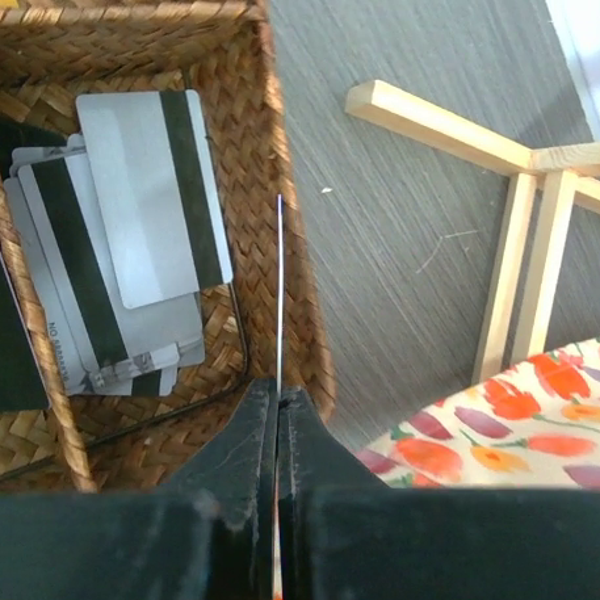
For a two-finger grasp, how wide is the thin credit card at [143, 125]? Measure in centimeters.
roughly 5.1 centimeters
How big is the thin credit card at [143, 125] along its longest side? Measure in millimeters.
roughly 84 millimeters
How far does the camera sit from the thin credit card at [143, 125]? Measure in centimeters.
roughly 23.1 centimeters
